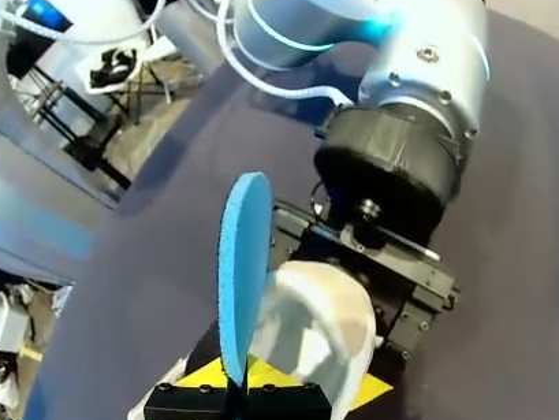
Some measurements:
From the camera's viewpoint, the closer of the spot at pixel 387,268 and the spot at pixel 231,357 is the spot at pixel 231,357.
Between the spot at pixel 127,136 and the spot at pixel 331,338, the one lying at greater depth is the spot at pixel 127,136.
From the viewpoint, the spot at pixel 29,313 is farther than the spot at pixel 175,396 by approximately 1374 millimetres.
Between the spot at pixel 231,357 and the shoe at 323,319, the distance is 36 millimetres.
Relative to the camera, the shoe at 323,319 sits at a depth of 100 millimetres.
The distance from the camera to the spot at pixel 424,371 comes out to 170 millimetres.
